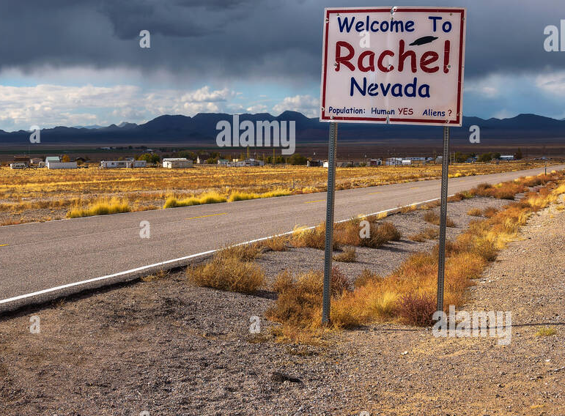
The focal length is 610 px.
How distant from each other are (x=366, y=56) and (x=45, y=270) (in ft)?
22.5

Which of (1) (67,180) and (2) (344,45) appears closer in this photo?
(2) (344,45)

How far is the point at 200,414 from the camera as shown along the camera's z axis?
5.15 metres

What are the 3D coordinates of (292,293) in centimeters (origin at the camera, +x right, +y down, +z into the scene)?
(15, 128, 937)

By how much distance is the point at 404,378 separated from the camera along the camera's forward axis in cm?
609

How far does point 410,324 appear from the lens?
8020 mm

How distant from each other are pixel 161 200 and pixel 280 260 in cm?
1803

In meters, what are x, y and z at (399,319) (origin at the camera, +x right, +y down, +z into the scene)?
(1.52, 1.45, 8.18)

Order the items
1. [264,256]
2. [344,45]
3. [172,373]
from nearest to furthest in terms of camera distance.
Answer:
[172,373], [344,45], [264,256]

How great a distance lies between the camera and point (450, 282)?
10070mm

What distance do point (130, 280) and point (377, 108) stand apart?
5.24m

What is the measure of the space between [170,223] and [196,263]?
712 centimetres

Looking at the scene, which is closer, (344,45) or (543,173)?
(344,45)

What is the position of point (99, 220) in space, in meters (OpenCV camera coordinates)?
(-5.88, 0.41, 19.44)

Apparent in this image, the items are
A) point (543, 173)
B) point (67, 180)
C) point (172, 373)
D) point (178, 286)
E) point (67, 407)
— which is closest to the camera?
point (67, 407)

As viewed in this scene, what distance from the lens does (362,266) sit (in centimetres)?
1309

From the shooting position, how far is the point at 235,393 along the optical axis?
567 centimetres

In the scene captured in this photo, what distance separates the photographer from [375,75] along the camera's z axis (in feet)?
24.0

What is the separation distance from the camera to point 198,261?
12164 millimetres

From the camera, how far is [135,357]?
6.63m

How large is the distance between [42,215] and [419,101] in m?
17.7

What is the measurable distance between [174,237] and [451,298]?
27.3 ft

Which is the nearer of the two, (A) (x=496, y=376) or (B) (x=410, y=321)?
(A) (x=496, y=376)
